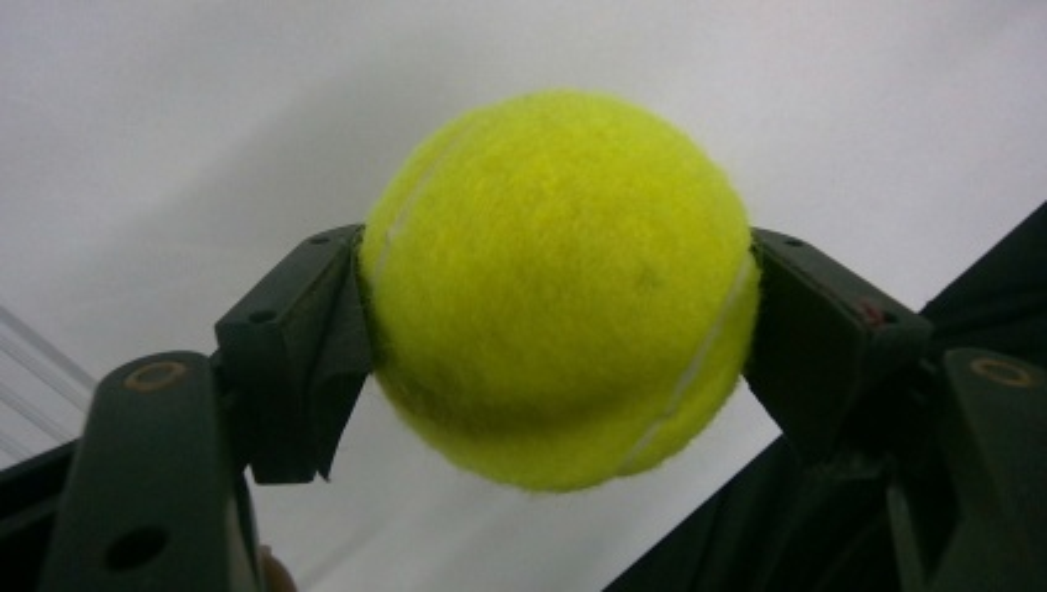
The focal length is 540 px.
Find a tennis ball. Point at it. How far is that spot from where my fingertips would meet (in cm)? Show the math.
Where the fingertips would meet: at (547, 273), depth: about 10.8 cm
Tennis ball: at (561, 275), depth: about 6.1 cm
Forward = object depth - fingertip depth = 6.1 - 10.8 = -4.7 cm
Right of the fingertips: about 0.0 cm
Down from the fingertips: about 0.2 cm
Total distance = sqrt(forward^2 + right^2 + down^2) = sqrt((-4.7)^2 + 0.0^2 + 0.2^2) = 4.7 cm
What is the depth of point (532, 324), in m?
0.06
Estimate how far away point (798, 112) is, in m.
0.18
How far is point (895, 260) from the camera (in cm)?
20.8
